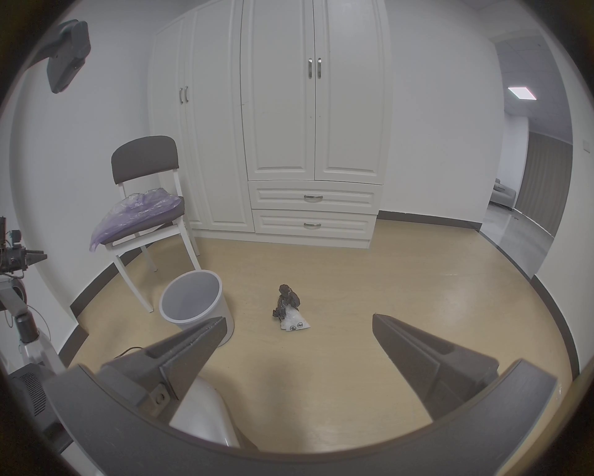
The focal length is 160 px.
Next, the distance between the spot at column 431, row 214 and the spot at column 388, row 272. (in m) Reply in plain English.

Measured point to point, the spot at column 431, row 214 and the spot at column 388, row 272 are 1.096 m apart.

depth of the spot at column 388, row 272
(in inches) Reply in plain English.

Looking through the camera, the spot at column 388, row 272 is about 33.8 in away.

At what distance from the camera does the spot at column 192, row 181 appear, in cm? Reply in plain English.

The spot at column 192, row 181 appears at a camera distance of 96.1 cm.

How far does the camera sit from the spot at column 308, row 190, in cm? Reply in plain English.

From the viewpoint of this photo, the spot at column 308, row 190 is 90.0 cm away.

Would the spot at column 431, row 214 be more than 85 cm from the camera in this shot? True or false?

true

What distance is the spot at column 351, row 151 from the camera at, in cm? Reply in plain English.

The spot at column 351, row 151 is at a depth of 75.8 cm.

